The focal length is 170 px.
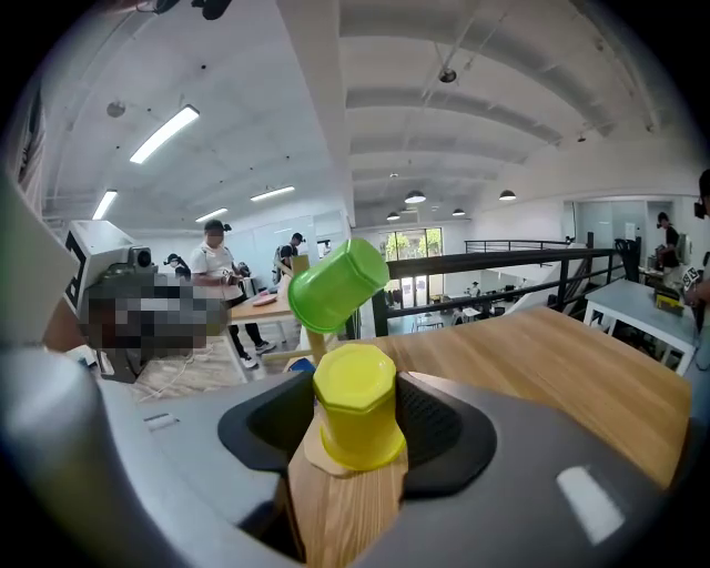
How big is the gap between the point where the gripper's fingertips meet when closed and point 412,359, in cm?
44.2

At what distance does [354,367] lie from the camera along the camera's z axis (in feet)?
0.312

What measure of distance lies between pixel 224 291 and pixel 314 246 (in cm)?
403.4

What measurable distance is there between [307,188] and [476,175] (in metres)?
5.825

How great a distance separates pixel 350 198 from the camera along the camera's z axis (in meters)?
3.218

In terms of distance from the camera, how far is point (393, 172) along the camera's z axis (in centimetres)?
453.2

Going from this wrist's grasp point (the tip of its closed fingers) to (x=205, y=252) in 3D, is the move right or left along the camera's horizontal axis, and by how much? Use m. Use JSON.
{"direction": "left", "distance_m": 1.453}

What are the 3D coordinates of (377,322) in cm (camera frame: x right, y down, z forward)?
(11.1, 16.1, 79.0)

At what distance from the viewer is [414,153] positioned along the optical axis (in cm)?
364.6

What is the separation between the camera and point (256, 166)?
11.281ft

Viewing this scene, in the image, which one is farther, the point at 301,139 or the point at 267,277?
the point at 267,277

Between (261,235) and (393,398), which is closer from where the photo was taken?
(393,398)

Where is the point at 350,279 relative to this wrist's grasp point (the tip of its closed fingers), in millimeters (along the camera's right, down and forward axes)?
(4, -60, 17)

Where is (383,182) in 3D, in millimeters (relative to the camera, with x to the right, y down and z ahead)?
(961, -3561, 5045)

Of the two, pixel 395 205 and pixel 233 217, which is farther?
pixel 395 205

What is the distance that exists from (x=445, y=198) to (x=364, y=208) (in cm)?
349.8

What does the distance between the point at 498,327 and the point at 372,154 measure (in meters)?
4.735

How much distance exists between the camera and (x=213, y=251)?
136.8 centimetres

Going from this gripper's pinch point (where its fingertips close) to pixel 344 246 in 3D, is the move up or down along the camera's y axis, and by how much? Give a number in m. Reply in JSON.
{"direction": "up", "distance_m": 0.085}

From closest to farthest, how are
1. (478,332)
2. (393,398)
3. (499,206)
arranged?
(393,398)
(478,332)
(499,206)

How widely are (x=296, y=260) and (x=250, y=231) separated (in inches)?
242.86

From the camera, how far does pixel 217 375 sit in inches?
58.71

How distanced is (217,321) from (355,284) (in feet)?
0.407

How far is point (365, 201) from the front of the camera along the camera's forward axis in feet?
20.266

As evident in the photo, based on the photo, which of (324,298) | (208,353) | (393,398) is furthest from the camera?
(208,353)

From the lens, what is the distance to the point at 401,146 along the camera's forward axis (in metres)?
3.402

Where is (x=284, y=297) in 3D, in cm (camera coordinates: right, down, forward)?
(-19.9, 2.6, 45.8)
